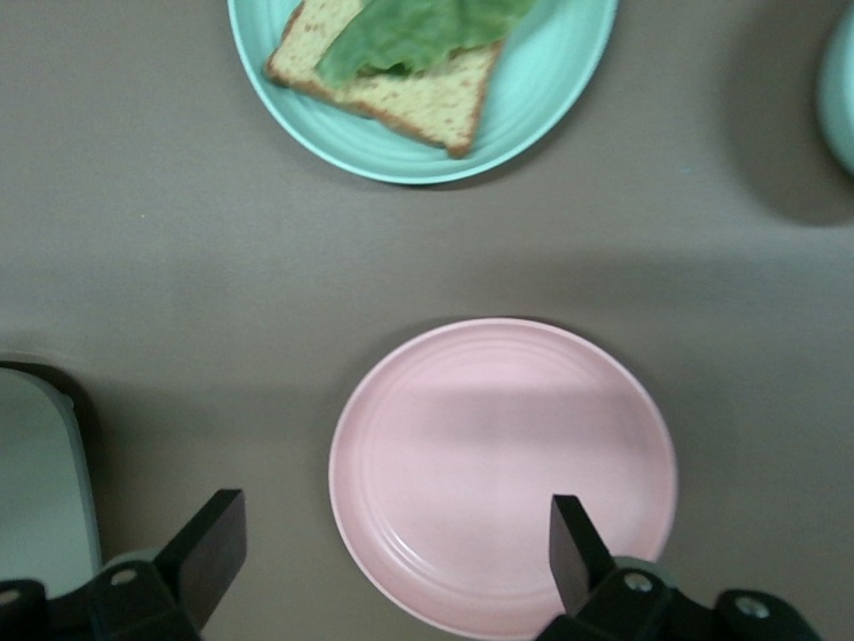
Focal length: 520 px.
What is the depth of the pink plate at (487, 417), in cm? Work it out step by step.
Real size ≈ 20.1 cm
Edge pixels: (356, 562), (637, 382)
Size in the image = √((637 − 356)² + (562 − 382)²) = 334 px
Distance = focal length × real size ÷ size in the image = 520 × 20.1 ÷ 334 = 31.3 cm
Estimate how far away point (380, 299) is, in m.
0.311
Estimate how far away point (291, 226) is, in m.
0.308
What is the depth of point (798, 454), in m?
0.305
